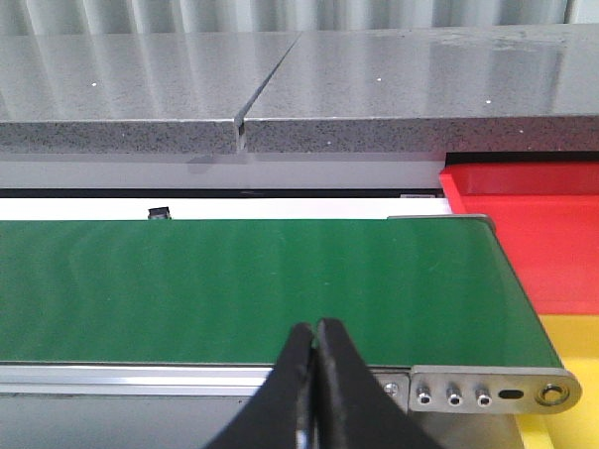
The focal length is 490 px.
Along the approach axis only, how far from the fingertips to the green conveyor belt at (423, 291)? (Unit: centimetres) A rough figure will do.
approx. 16 cm
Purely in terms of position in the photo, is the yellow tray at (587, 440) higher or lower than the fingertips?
lower
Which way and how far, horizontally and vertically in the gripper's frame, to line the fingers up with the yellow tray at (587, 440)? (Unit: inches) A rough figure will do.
right: 6 in, down: 5 in
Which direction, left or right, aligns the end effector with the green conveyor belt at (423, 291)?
right
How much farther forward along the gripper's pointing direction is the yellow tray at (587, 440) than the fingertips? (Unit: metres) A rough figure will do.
approx. 0.12 m
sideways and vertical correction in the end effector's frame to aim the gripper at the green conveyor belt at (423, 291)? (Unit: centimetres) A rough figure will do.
right: 6 cm, down: 7 cm
